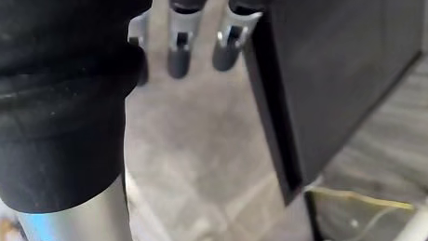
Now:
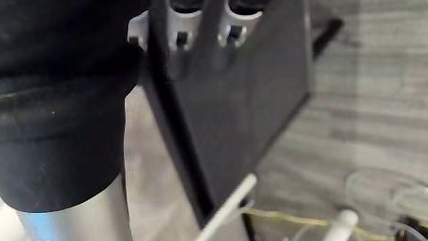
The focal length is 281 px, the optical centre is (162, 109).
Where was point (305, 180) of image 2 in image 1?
[388, 160]
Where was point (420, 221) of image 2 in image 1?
out of view
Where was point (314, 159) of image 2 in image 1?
[403, 136]
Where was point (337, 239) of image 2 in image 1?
[422, 226]
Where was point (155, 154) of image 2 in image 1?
[246, 119]
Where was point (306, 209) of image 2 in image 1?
[385, 191]
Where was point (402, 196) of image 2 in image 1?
out of view
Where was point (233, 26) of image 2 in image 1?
on the gripper
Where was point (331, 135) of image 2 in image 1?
out of view
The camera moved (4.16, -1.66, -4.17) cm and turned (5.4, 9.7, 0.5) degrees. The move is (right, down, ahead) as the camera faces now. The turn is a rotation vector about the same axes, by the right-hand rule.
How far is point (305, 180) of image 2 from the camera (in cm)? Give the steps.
Same point in image 1: (388, 160)
Lens distortion: small
Corrected for the turn = (388, 160) rotated by (-5.4, -9.7, -0.5) degrees = (322, 179)
Disparity in x = 322 - 305 = 17 px
Pixels from centre = 322 - 162 = 160 px
Depth = (focal length * move right - pixels from centre * move ahead) / disparity = (281 * 4.16 - 160 * (-4.17)) / 17 = (1168.96 - (-667.2)) / 17 = 1836.16 / 17 = 108.0 cm
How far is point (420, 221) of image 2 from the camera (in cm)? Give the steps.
Same point in image 1: out of view, so can't triangulate
Depth ≈ 85.3 cm
